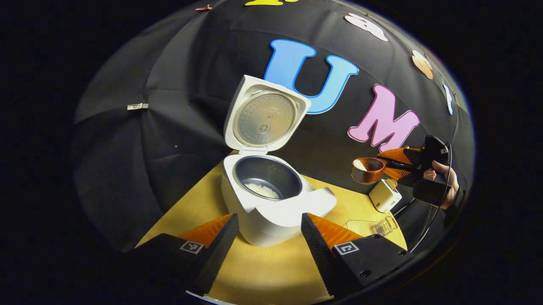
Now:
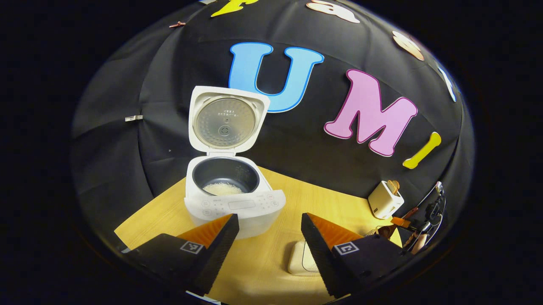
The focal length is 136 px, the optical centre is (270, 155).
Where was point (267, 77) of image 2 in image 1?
[305, 78]
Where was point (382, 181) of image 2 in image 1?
[382, 179]
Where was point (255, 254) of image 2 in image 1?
[301, 251]
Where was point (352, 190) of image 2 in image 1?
[356, 187]
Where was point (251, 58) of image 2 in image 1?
[293, 57]
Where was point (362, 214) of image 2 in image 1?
[367, 208]
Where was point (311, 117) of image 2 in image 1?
[338, 121]
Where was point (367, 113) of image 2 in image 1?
[383, 121]
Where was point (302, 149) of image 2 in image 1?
[324, 150]
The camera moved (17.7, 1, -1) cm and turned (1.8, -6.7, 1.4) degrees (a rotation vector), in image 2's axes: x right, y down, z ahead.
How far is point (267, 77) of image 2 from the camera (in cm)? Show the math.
In image 1: (305, 78)
Lens distortion: too large to triangulate
Depth by eye ≈ 40.1 cm
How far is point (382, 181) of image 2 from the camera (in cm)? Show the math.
In image 1: (382, 179)
Lens distortion: too large to triangulate
Depth by eye ≈ 55.8 cm
